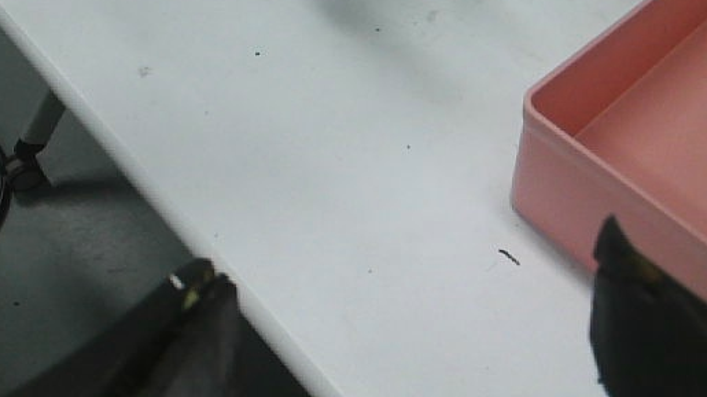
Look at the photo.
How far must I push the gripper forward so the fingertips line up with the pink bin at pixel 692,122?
Approx. 36 cm.
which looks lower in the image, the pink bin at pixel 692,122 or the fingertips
The fingertips.
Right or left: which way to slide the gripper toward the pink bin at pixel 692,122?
Right.
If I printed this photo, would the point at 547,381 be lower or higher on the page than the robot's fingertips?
Lower.
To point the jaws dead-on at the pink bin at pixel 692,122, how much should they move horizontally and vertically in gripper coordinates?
Right by 21 cm, down by 11 cm.
